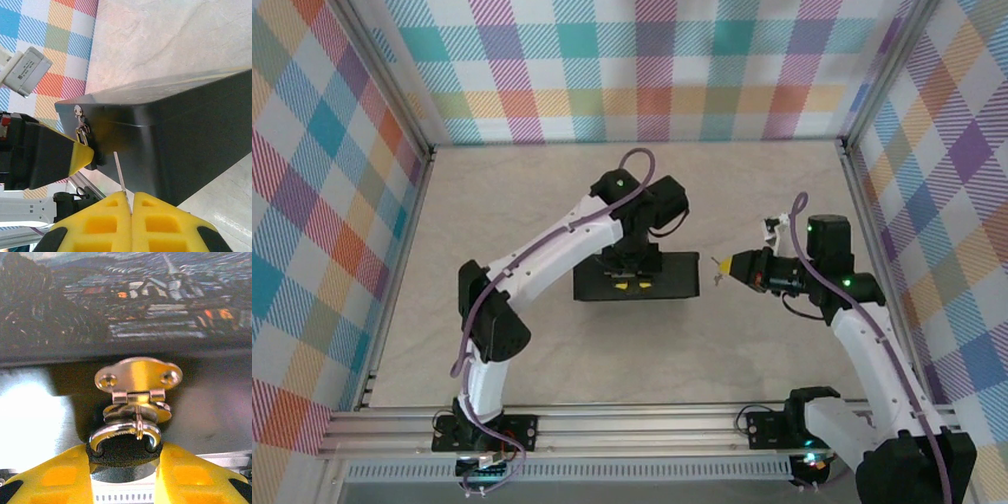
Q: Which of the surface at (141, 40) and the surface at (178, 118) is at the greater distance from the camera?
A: the surface at (141, 40)
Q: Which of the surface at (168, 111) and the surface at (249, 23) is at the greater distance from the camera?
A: the surface at (249, 23)
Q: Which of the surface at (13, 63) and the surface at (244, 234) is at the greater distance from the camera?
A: the surface at (244, 234)
